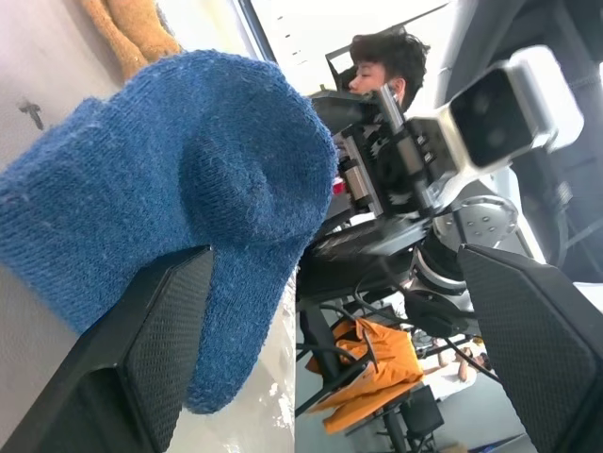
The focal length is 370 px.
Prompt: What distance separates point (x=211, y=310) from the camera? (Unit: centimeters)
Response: 11.0 cm

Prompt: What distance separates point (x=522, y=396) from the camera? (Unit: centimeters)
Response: 7.2 cm

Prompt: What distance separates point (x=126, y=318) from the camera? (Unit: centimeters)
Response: 6.3 cm

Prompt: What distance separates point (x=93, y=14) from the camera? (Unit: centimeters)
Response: 17.0 cm

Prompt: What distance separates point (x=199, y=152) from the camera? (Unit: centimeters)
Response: 10.1 cm

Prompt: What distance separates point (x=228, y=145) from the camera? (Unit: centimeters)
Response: 10.9 cm

